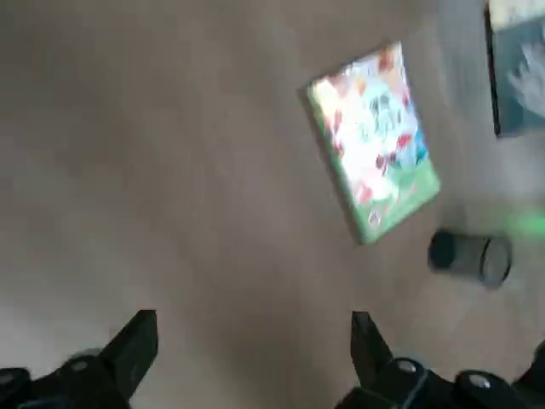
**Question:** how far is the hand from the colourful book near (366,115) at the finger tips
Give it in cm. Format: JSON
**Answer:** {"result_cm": 38.9}

